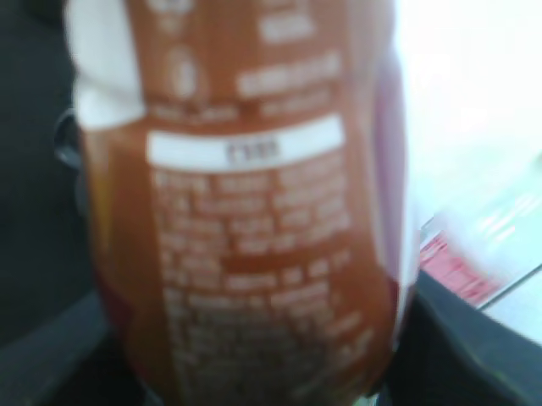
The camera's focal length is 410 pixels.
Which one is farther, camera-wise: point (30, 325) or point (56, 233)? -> point (56, 233)
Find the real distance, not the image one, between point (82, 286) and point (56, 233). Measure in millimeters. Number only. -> 43
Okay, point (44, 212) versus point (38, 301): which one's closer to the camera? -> point (38, 301)
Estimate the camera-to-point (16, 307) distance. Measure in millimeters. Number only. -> 241
